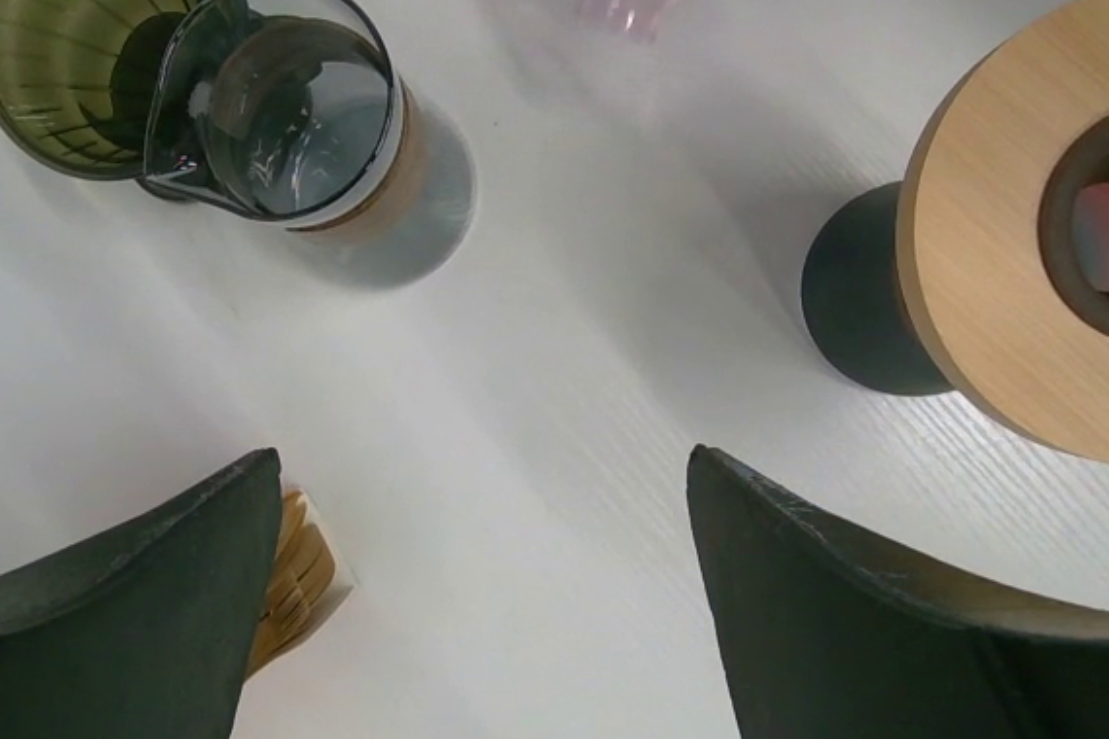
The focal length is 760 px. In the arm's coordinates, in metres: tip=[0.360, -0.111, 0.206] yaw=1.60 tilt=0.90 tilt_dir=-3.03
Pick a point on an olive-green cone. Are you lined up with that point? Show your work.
Olive-green cone: at (71, 16)
Going straight down, the gripper lands at: (538, 420)
Offset right in the image: about -0.178 m
Offset up in the image: about 0.163 m
Image right, in the arm's axes = (cos(yaw), sin(yaw)) = (cos(1.60), sin(1.60)) = (-0.029, 1.000)
Image up, in the arm's axes = (-sin(yaw), cos(yaw)) = (-1.000, -0.029)
Move = offset right * image right + offset up * image up = -0.178 * (-0.029, 1.000) + 0.163 * (-1.000, -0.029) = (-0.158, -0.183) m
Target = tip + move = (0.360, -0.111) + (-0.158, -0.183) = (0.202, -0.294) m
Distance to move = sqrt((-0.158)^2 + (-0.183)^2) = 0.242 m
Lined up (within 0.02 m)? 0.242 >= 0.02, so no
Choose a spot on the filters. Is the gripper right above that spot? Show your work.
Filters: at (300, 572)
Going straight down, the gripper lands at: (538, 420)
Offset right in the image: about -0.098 m
Offset up in the image: about -0.061 m
Image right, in the arm's axes = (cos(yaw), sin(yaw)) = (cos(1.60), sin(1.60)) = (-0.029, 1.000)
Image up, in the arm's axes = (-sin(yaw), cos(yaw)) = (-1.000, -0.029)
Move = offset right * image right + offset up * image up = -0.098 * (-0.029, 1.000) + (-0.061) * (-1.000, -0.029) = (0.064, -0.096) m
Target = tip + move = (0.360, -0.111) + (0.064, -0.096) = (0.424, -0.207) m
Distance to move = sqrt(0.064^2 + (-0.096)^2) = 0.115 m
Lined up (within 0.02 m)? 0.115 >= 0.02, so no
